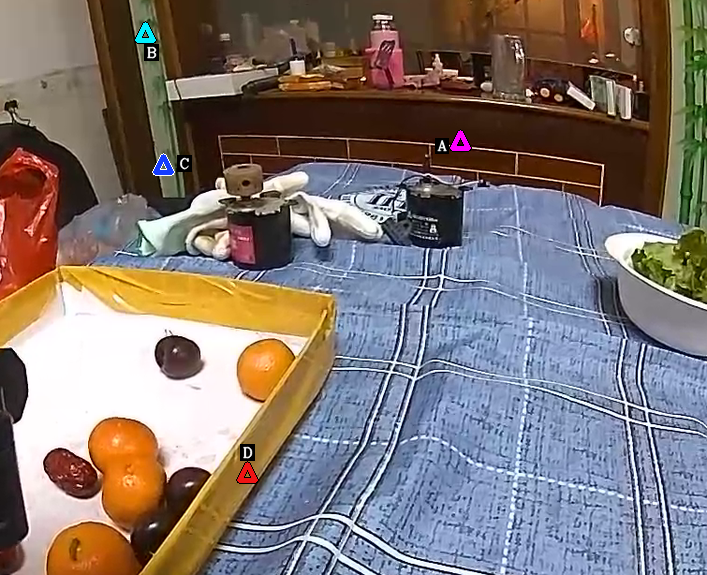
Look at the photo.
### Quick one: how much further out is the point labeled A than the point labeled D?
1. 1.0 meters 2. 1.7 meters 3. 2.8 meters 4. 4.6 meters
1.

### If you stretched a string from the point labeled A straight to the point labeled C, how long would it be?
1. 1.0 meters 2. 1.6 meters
1.

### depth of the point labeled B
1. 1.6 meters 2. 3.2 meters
1.

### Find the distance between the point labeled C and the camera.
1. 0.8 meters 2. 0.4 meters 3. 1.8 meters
3.

